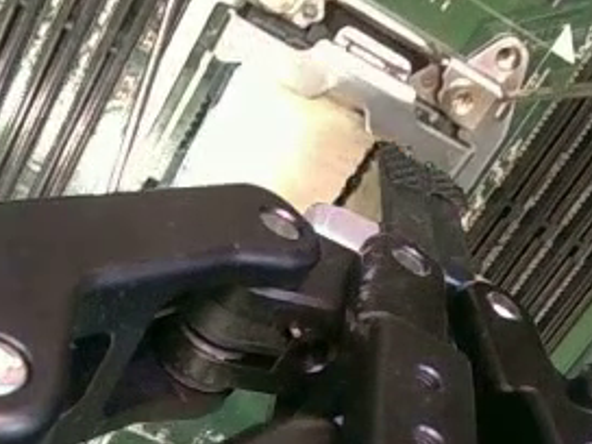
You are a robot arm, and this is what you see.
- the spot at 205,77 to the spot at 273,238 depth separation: 80 millimeters
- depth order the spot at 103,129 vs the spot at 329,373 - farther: the spot at 103,129
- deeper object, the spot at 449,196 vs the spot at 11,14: the spot at 11,14
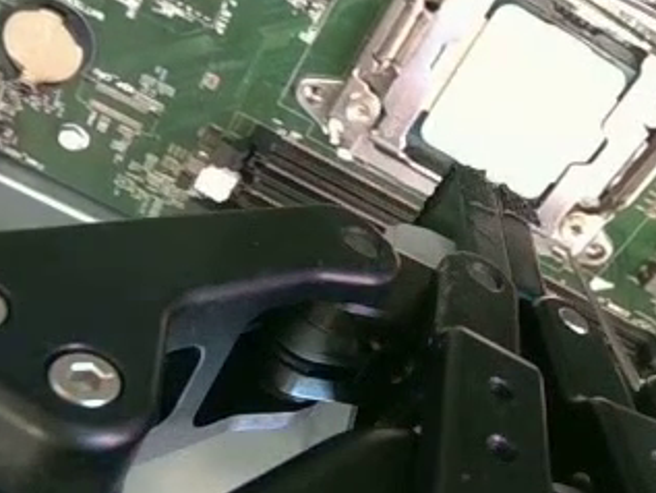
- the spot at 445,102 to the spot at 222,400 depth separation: 107 millimeters
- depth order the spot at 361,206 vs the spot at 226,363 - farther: the spot at 361,206
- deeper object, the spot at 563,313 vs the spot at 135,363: the spot at 563,313
